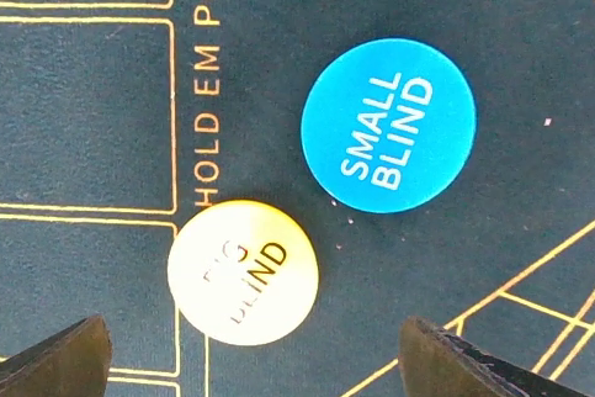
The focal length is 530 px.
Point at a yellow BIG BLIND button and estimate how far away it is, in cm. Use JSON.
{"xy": [242, 271], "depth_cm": 17.7}
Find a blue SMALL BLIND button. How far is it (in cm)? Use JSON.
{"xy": [389, 125], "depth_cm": 15.6}
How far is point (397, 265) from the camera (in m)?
0.176
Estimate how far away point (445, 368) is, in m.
0.111
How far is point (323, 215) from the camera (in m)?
0.173
